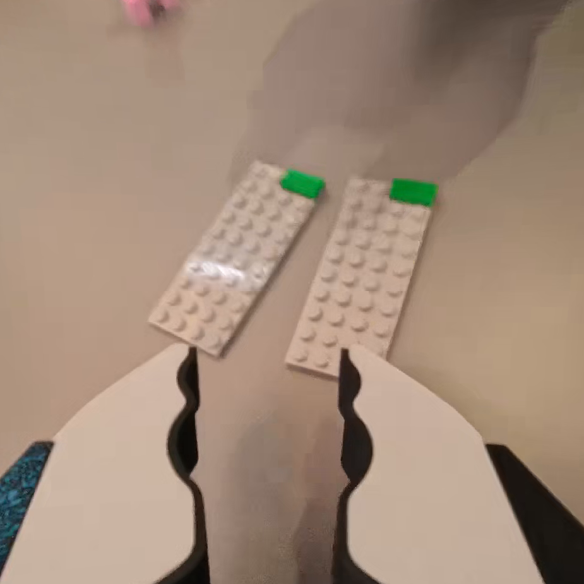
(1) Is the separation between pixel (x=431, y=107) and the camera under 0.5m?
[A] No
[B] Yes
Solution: B
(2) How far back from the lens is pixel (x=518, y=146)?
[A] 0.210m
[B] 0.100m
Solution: A
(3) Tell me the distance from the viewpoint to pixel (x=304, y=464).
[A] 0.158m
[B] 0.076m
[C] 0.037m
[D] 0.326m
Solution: A
